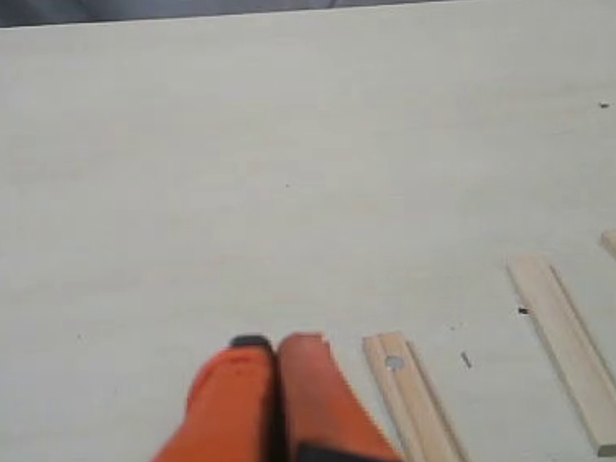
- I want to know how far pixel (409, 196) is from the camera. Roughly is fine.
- Looks like 18 inches.
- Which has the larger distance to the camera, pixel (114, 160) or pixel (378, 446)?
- My answer is pixel (114, 160).
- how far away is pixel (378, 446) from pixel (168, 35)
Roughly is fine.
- About 22 inches.
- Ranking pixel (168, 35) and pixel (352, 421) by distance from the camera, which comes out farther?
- Probably pixel (168, 35).
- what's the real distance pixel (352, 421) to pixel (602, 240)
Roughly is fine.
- The distance is about 14 inches.
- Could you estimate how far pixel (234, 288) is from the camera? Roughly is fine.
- The camera is 16 inches from pixel (234, 288).
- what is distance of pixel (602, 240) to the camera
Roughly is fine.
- It's roughly 17 inches from the lens.
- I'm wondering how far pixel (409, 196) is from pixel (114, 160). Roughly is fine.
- Somewhere around 7 inches.
